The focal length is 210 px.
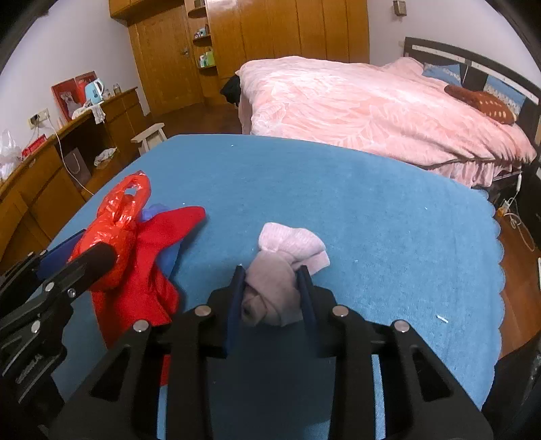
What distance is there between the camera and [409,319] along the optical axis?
0.109 meters

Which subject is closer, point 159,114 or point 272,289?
point 272,289

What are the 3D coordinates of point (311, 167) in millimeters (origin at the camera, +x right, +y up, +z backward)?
(48, 66, -240)

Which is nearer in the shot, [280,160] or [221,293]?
[221,293]

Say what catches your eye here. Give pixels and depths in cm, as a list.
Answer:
- blue cloth-covered table (372,203): 18.8 cm
- balled pink sock (274,291): 10.4 cm

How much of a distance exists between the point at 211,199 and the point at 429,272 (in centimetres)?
22.3

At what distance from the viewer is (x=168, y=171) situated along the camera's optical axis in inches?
11.07

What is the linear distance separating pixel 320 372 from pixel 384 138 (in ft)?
1.493

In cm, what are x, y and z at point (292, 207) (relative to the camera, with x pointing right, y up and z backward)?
(2.0, 1.4, -19.6)

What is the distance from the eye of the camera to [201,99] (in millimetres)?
2762

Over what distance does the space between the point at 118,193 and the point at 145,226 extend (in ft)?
0.117

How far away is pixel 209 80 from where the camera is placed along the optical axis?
235.1cm

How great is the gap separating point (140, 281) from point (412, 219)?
235mm

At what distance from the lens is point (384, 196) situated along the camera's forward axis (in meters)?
0.192

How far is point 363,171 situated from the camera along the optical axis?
225mm

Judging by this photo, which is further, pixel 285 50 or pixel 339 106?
pixel 285 50

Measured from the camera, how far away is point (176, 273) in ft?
0.517

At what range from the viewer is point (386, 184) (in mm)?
206
